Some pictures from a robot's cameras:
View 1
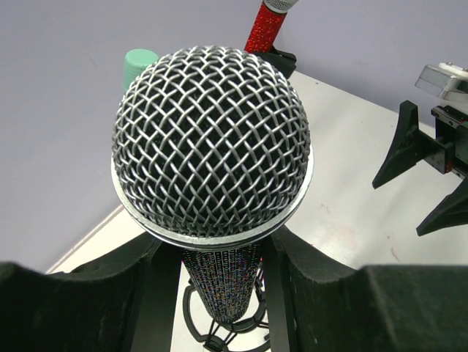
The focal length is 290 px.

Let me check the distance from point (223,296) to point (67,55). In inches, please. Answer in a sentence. My estimate is 21 inches.
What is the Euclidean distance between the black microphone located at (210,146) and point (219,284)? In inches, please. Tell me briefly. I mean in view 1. Just about 3 inches.
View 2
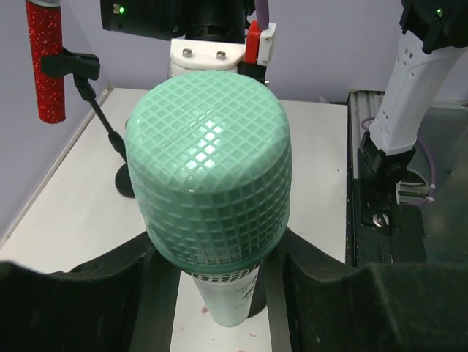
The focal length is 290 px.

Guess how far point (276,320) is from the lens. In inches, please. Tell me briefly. About 4 inches from the camera.
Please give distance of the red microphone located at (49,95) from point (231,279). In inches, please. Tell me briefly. 19 inches or so.
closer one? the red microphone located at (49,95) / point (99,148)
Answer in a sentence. The closer one is the red microphone located at (49,95).
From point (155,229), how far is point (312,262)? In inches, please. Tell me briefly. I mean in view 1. Just about 2 inches.
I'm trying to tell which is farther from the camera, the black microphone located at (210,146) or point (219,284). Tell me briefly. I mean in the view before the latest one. point (219,284)
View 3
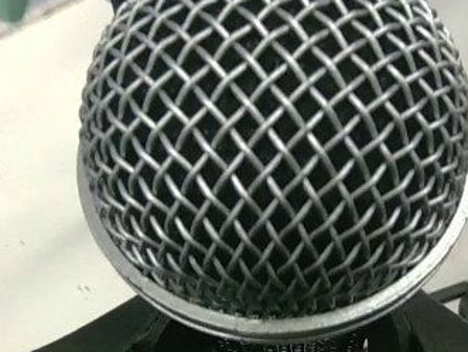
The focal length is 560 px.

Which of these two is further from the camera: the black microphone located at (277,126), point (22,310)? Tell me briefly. point (22,310)
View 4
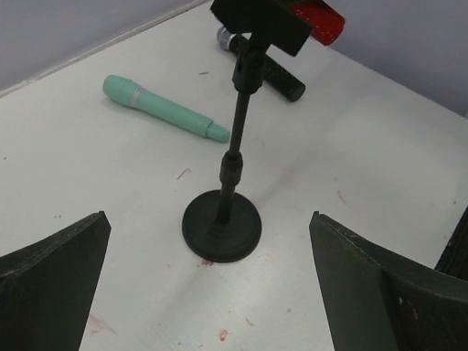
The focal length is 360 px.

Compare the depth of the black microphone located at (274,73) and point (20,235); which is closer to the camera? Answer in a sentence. It looks like point (20,235) is nearer.
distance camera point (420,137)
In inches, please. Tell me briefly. Roughly 26 inches from the viewpoint.
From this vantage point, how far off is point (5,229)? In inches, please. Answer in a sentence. The depth is 18 inches.
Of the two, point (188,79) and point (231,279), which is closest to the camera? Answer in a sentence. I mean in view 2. Point (188,79) sits closer.
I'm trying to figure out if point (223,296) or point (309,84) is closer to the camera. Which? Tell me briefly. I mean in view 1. Point (223,296).
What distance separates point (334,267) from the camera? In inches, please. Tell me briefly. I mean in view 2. Maybe 3 inches.
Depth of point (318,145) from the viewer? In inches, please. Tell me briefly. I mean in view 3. 3 inches from the camera.
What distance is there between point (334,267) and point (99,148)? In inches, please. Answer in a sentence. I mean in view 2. That's roughly 31 inches.
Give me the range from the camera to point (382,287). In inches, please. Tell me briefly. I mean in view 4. Depth: 3 inches.
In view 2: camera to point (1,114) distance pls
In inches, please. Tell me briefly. Close to 24 inches.
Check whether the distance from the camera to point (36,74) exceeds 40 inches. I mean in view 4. Nope.
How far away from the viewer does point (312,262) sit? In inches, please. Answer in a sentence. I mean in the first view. Its depth is about 3 inches.
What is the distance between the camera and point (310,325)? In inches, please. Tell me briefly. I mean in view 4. Roughly 17 inches from the viewpoint.
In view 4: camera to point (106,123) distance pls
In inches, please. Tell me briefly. 23 inches, roughly.
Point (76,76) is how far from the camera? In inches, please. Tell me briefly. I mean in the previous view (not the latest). Estimated at 24 inches.
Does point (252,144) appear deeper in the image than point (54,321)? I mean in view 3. Nope.
